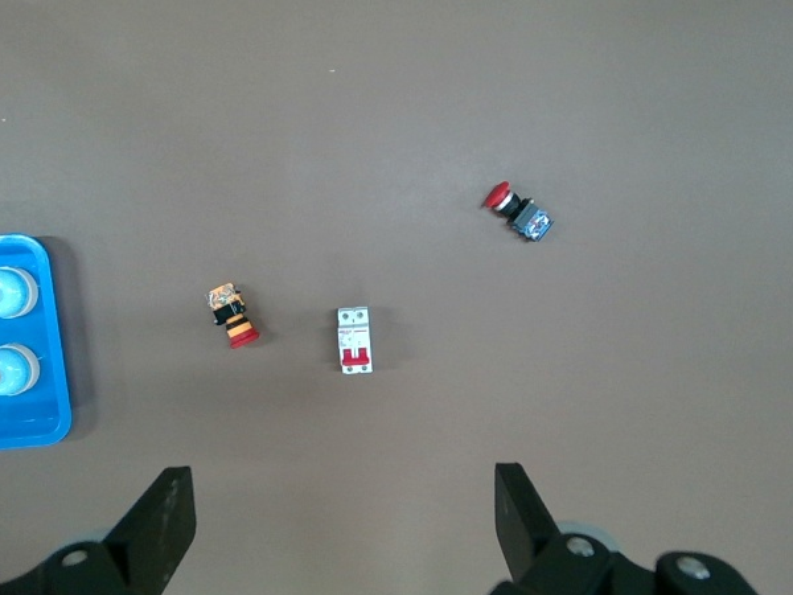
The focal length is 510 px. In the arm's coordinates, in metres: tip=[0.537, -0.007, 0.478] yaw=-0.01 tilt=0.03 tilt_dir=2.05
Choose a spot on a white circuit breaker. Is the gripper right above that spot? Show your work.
White circuit breaker: pixel (353, 319)
Going straight down, the gripper lands at: (371, 299)
Gap right in the picture ≈ -0.021 m
Gap up in the picture ≈ -0.019 m
Picture right, in the arm's axes = (cos(yaw), sin(yaw)) = (cos(-0.01), sin(-0.01)) = (1.000, -0.010)
Picture up, in the arm's axes = (-sin(yaw), cos(yaw)) = (0.010, 1.000)
Move = gap right * picture right + gap up * picture up = -0.021 * (1.000, -0.010) + (-0.019) * (0.010, 1.000) = (-0.021, -0.019) m
Target = tip + move = (0.537, -0.007) + (-0.021, -0.019) = (0.516, -0.026) m
Distance to move = sqrt((-0.021)^2 + (-0.019)^2) = 0.028 m
Lined up (within 0.02 m)? 0.028 >= 0.02, so no
